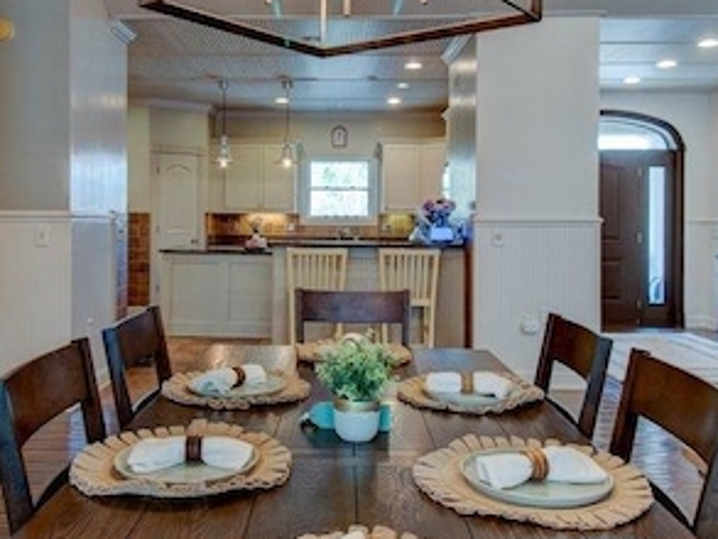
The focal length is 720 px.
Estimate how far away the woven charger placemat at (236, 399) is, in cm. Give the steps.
Endpoints: (162, 392), (310, 390)
Real size ≈ 34.1 cm
Size in the image = √((310 - 162)² + (392 - 390)²) = 148 px
Depth = focal length × real size / size in the image = 720 × 34.1 / 148 = 165.9 cm
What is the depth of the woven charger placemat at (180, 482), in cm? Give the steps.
Endpoints: (71, 461), (291, 461)
Real size ≈ 35.7 cm
Size in the image = 291 - 71 = 220 px
Depth = focal length × real size / size in the image = 720 × 35.7 / 220 = 116.8 cm
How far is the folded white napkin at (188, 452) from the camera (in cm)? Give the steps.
Endpoints: (125, 456), (254, 453)
Real size ≈ 21.3 cm
Size in the image = √((254 - 125)² + (456 - 453)²) = 129 px
Depth = focal length × real size / size in the image = 720 × 21.3 / 129 = 118.9 cm
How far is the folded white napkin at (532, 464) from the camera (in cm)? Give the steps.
Endpoints: (476, 474), (602, 467)
Real size ≈ 19.9 cm
Size in the image = √((602 - 476)² + (474 - 467)²) = 126 px
Depth = focal length × real size / size in the image = 720 × 19.9 / 126 = 113.7 cm
